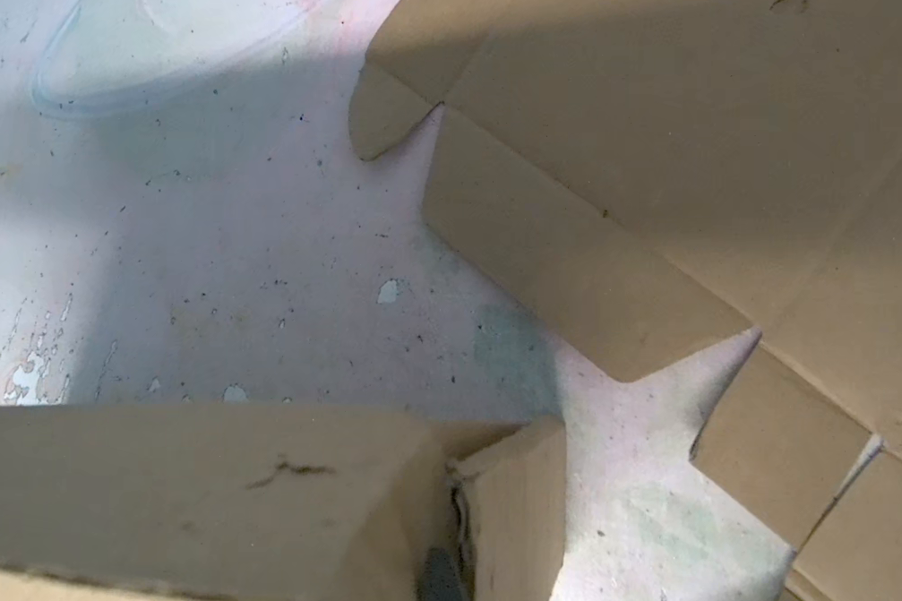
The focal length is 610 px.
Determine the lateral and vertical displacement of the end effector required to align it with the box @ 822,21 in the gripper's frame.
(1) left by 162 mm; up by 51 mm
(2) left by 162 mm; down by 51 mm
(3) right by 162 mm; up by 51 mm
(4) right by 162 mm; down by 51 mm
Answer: (3) right by 162 mm; up by 51 mm
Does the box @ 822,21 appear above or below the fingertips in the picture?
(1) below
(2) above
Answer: (2) above
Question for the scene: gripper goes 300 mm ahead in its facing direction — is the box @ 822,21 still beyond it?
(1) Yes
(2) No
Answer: (2) No
